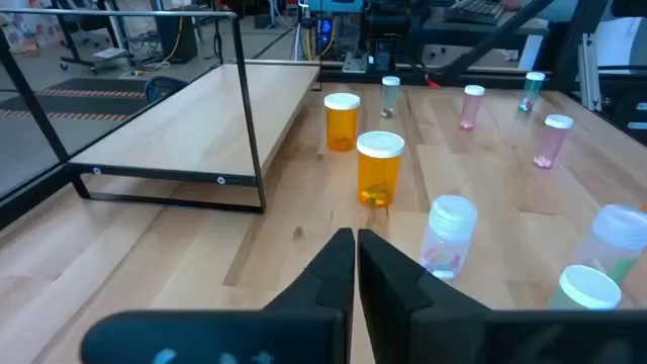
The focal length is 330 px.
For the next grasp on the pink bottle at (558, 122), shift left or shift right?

right

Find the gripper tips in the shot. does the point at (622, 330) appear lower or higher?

lower

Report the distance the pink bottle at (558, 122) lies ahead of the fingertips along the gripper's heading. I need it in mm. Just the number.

267

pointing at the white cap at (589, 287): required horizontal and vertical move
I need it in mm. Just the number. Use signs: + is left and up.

[-134, -58]

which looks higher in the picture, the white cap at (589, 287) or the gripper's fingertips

the gripper's fingertips

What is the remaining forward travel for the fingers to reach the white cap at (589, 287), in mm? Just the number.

51

